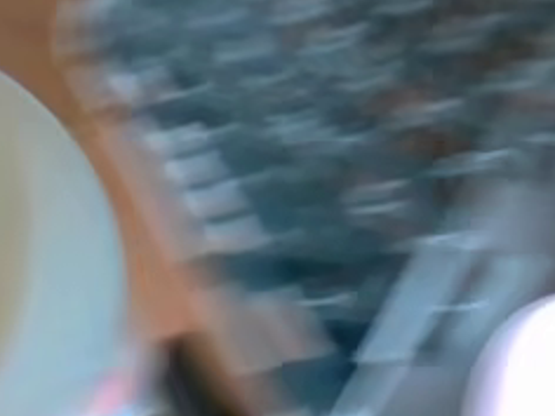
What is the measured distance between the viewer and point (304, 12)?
0.56 m

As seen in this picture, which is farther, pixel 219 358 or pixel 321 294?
pixel 219 358

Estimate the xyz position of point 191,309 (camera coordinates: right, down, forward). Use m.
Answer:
(-0.068, 0.085, 0.658)

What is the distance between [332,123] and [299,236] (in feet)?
0.26

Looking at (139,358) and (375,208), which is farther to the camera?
(139,358)

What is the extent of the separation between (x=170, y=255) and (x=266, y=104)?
19.8cm

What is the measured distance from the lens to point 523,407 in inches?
12.24

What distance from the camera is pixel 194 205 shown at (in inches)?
19.74

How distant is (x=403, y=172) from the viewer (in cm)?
45.1

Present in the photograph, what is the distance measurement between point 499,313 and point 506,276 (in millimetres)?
20

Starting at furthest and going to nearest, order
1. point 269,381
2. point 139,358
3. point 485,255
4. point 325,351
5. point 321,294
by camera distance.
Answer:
point 139,358 → point 321,294 → point 325,351 → point 269,381 → point 485,255

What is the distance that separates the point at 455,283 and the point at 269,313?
153 millimetres

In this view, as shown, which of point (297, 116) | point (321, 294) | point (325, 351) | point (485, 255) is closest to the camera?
point (485, 255)

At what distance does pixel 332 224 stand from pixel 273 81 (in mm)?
133

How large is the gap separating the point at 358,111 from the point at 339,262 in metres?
0.10

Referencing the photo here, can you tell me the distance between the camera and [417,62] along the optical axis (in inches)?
17.95

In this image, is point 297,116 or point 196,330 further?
point 196,330

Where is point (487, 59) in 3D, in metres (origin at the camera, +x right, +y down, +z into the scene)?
(0.115, -0.081, 0.408)

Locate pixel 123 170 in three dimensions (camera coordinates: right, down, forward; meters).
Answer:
(-0.149, -0.036, 0.811)

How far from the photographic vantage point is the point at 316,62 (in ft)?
1.77

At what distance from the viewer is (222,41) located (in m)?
0.61

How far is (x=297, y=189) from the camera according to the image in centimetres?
52.7

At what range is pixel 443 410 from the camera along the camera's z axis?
341mm
